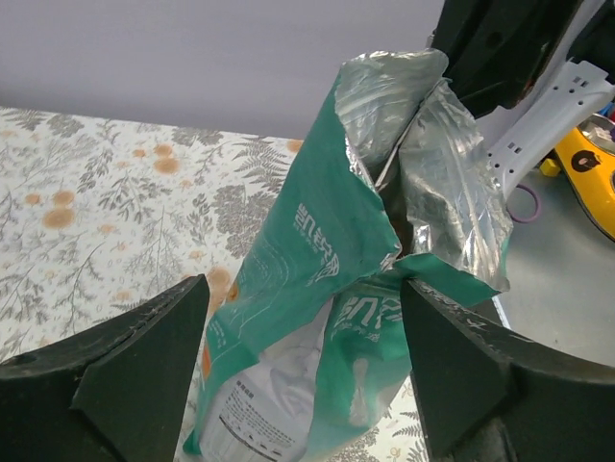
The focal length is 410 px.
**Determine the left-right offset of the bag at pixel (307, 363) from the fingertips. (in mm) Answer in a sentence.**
The lateral offset of the bag from the gripper fingertips is 2 mm right.

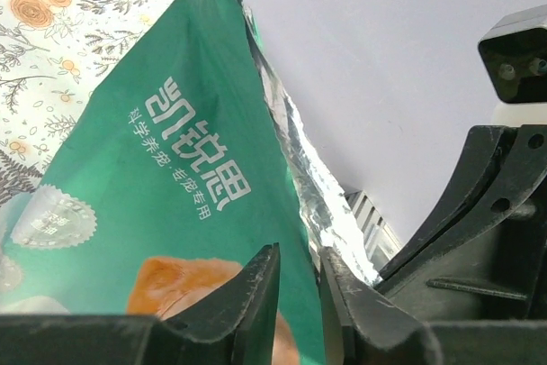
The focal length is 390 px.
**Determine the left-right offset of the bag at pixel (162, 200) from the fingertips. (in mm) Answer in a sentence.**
The lateral offset of the bag from the gripper fingertips is 62 mm left.

